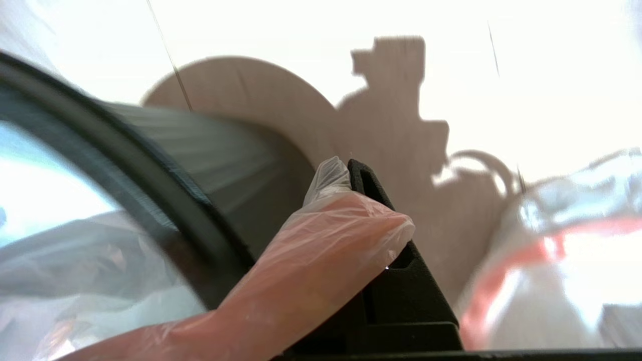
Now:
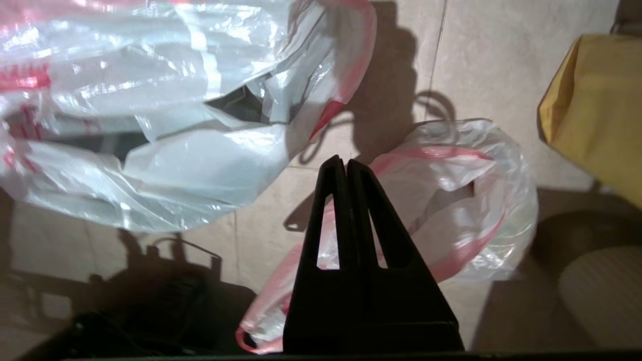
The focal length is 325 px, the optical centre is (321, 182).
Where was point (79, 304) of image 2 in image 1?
out of view
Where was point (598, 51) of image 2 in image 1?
out of view
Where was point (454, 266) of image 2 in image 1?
out of view
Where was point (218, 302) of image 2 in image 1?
out of view
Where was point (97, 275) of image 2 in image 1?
out of view
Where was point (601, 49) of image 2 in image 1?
out of view
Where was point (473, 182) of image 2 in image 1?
out of view
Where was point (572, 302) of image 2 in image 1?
out of view
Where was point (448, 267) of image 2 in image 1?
out of view
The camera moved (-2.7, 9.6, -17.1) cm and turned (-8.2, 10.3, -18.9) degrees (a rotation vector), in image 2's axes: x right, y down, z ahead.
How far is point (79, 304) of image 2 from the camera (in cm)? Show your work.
In image 1: out of view, so can't triangulate
Estimated depth ≈ 71.0 cm
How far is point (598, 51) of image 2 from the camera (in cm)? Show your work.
In image 1: out of view, so can't triangulate
Estimated depth ≈ 38.7 cm
